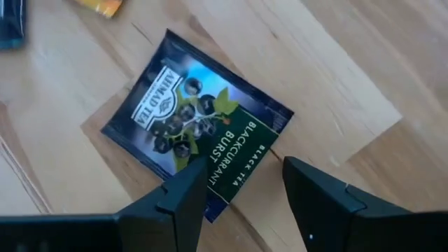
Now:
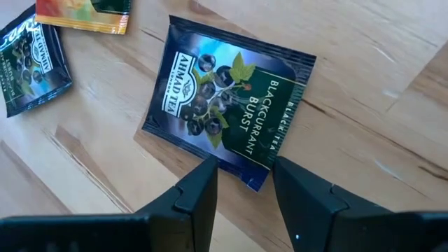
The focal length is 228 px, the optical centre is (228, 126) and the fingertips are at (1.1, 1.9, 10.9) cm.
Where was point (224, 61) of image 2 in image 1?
[210, 91]
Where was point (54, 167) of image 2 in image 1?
out of view
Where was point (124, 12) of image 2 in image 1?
out of view
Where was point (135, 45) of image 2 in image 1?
[118, 33]
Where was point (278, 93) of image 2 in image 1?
[254, 135]
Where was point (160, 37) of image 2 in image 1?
[149, 38]
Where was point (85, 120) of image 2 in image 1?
[24, 86]
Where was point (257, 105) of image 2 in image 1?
[231, 140]
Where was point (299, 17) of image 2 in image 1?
[283, 73]
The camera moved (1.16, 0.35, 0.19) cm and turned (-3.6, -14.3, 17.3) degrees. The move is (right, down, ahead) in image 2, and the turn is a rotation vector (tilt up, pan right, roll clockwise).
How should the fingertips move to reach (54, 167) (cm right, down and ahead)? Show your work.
Same point in image 1: out of view, so can't triangulate
Estimated depth ~ 17.2 cm
Right of the camera ~ -13.3 cm
Down from the camera ~ 3.1 cm
Offset = (right, down, depth) - fingertips = (-13.3, 3.1, 17.2) - (1.1, 1.9, 10.9) = (-14.4, 1.2, 6.3) cm
Would closing now pinch that exact spot? no
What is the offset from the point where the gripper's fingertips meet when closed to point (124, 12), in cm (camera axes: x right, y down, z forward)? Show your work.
Same point in image 1: out of view, so can't triangulate
Estimated depth ~ 12.6 cm
Right of the camera = (x - centre x) * depth / focal length = (124 - 228) * 12.6 / 228 = -5.7 cm
Down from the camera = (y - centre y) * depth / focal length = (12 - 126) * 12.6 / 228 = -6.3 cm
Offset = (right, down, depth) - fingertips = (-5.7, -6.3, 12.6) - (1.1, 1.9, 10.9) = (-6.8, -8.2, 1.7) cm
Would closing now pinch that exact spot? no
